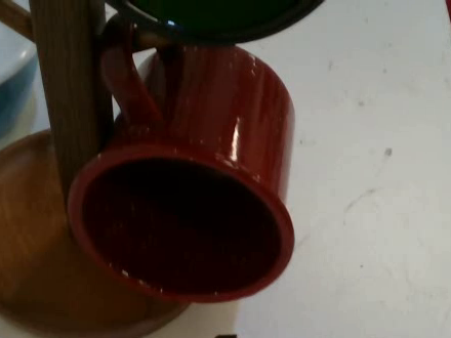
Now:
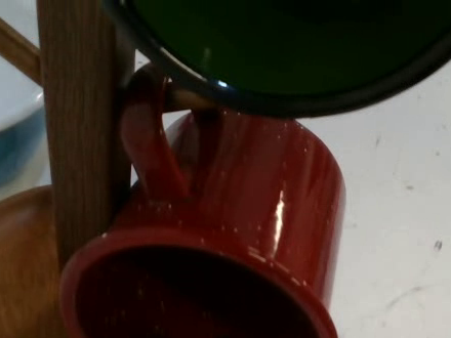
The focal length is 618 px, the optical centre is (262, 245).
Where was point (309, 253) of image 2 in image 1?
[262, 156]
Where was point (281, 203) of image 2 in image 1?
[237, 118]
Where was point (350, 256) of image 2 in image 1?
[311, 169]
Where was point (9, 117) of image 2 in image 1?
[2, 72]
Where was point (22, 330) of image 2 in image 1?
[38, 253]
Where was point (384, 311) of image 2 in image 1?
[343, 212]
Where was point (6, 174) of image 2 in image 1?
[3, 125]
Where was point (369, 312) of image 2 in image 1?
[330, 214]
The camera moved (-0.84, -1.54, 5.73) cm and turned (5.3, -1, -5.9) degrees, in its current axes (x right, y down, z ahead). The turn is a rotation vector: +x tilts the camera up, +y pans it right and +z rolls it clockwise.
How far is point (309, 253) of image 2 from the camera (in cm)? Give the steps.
Same point in image 1: (262, 156)
Lens distortion: small
Without the rotation = (262, 156) rotated by (-5.3, 1, 5.9) degrees = (279, 215)
Disparity in y = 215 - 253 = -38 px
Pixels from centre = 215 - 245 = -30 px
Depth = (focal length × move down - pixels from centre × move ahead) / disparity = (618 × (-1.54) - (-30) × 5.73) / (-38) = (-951.72 - (-171.9)) / (-38) = -779.82 / (-38) = 20.5 cm
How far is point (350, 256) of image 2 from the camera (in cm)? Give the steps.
Same point in image 1: (311, 169)
Lens distortion: small
Without the rotation = (311, 169) rotated by (-5.3, 1, 5.9) degrees = (326, 232)
Disparity in x = 326 - 350 = -24 px
Pixels from centre = 326 - 262 = 64 px
Depth = (focal length × move right - pixels from centre × move ahead) / disparity = (618 × (-0.84) - 64 × 5.73) / (-24) = (-519.12 - 366.72) / (-24) = -885.84 / (-24) = 36.9 cm
